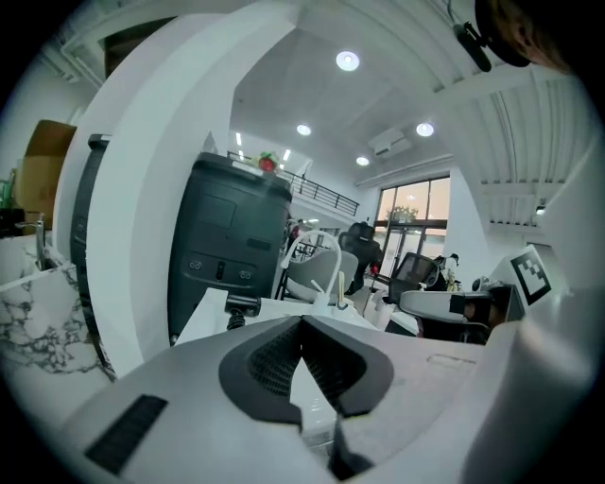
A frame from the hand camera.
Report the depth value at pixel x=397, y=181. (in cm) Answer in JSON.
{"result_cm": 517.1}
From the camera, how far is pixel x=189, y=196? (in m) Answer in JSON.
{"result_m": 0.515}
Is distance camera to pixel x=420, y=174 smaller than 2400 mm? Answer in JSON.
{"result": false}
